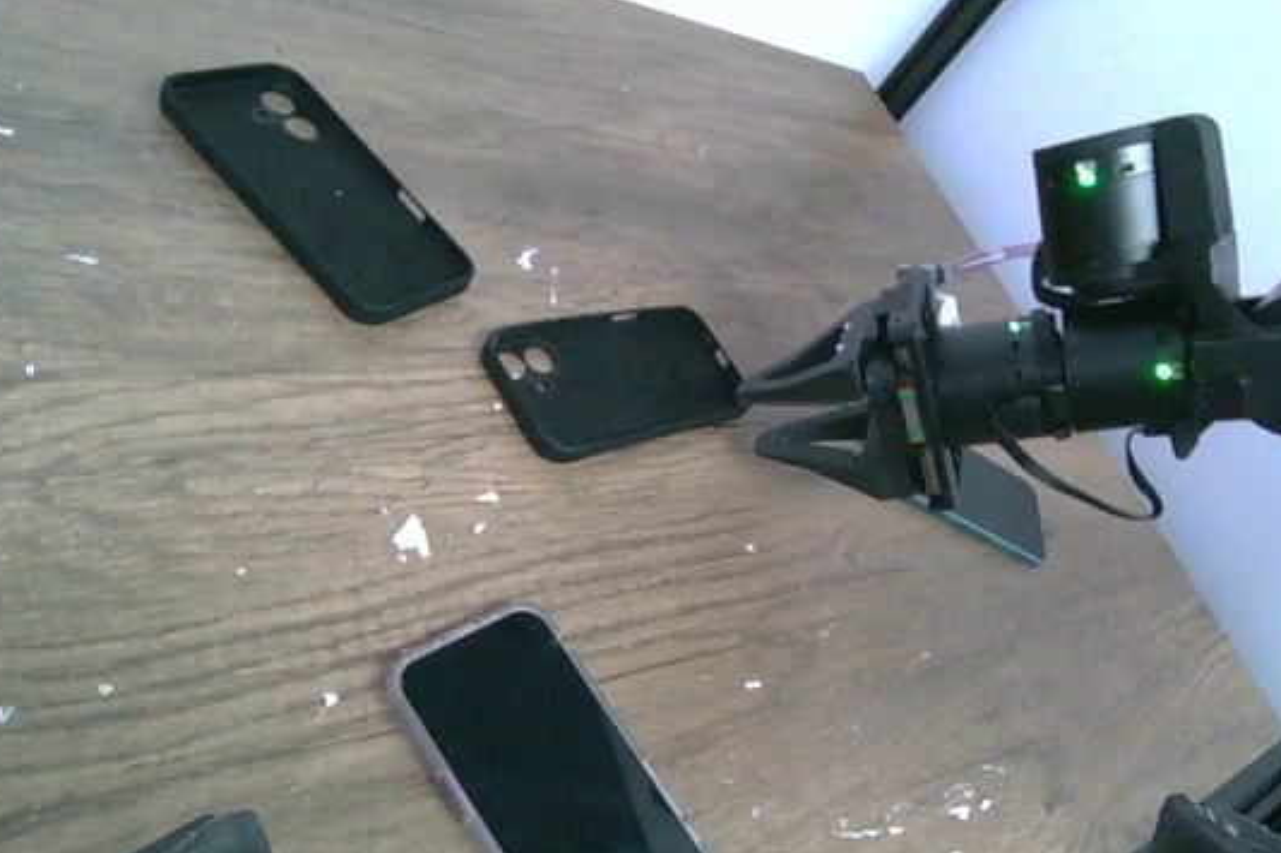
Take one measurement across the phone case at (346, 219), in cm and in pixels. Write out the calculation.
Physical size: about 15.6 cm
Endpoints: (211, 70), (424, 305)
Size in pixels = sqrt((424 - 211)^2 + (305 - 70)^2) = 317 px
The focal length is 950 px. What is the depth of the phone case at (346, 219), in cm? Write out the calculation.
Depth = focal length * physical size / size in pixels = 950 * 15.6 / 317 = 46.8 cm
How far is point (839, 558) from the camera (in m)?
0.523
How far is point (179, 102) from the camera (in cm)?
42.9
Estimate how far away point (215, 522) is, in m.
0.341
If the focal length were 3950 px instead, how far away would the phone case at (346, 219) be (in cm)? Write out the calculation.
Depth = focal length * physical size / size in pixels = 3950 * 15.6 / 317 = 194.4 cm
